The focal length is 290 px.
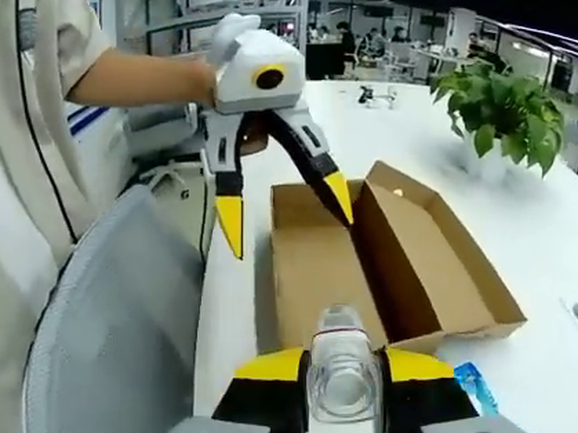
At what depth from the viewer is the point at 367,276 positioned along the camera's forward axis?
0.408 metres

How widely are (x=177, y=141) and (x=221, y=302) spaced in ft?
6.154

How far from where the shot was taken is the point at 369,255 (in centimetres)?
43.0

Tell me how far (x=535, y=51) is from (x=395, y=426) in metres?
6.763

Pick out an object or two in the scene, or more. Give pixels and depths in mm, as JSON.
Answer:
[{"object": "shoe box", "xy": [378, 262], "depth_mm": 395}]

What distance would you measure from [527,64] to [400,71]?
2767 mm

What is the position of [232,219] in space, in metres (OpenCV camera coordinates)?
(-0.044, 0.002, 0.225)

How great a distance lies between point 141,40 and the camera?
1.993 metres

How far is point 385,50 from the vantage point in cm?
534.9

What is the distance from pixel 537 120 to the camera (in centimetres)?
42.2

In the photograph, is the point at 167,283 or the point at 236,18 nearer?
the point at 236,18

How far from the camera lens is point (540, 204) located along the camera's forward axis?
0.526 meters

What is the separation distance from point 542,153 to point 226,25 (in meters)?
0.658

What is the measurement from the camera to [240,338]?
34.4 cm

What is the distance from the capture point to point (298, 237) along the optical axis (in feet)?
1.589

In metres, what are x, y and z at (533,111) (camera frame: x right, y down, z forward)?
(0.525, -0.247, 0.443)

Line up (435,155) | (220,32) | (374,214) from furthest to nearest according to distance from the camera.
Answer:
1. (435,155)
2. (374,214)
3. (220,32)

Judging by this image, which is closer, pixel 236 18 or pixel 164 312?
pixel 236 18
